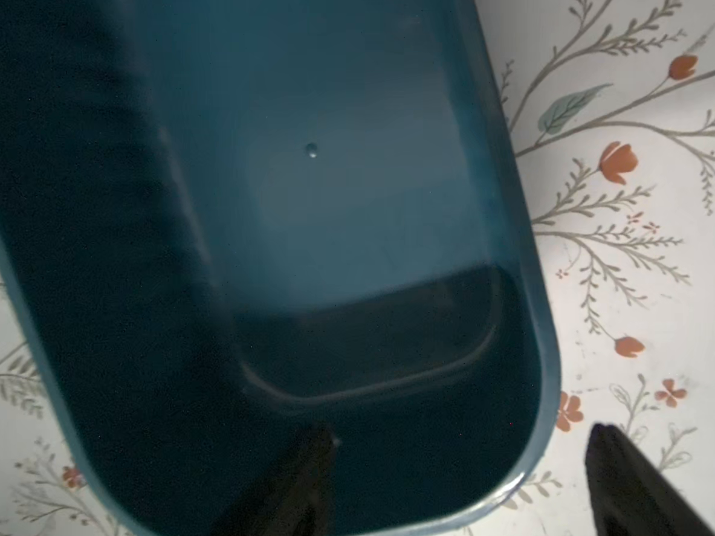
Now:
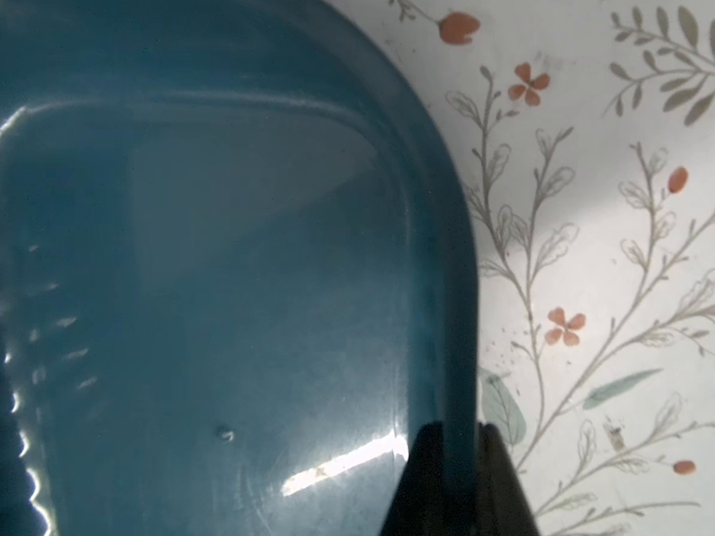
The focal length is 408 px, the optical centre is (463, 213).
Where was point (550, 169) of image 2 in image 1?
[674, 451]
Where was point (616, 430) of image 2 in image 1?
out of view
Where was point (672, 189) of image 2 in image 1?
out of view
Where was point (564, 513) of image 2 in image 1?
out of view
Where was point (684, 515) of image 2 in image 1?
out of view
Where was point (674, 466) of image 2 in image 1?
out of view
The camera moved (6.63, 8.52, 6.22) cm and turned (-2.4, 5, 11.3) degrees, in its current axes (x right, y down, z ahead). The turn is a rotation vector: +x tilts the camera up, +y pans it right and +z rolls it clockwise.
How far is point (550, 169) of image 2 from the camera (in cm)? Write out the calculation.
In image 1: (674, 451)
Lens distortion: small, but non-square pixels can throw off triangulation
Depth ~ 13.0 cm
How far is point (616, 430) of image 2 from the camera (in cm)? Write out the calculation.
In image 1: out of view, so can't triangulate
Depth ~ 14.7 cm
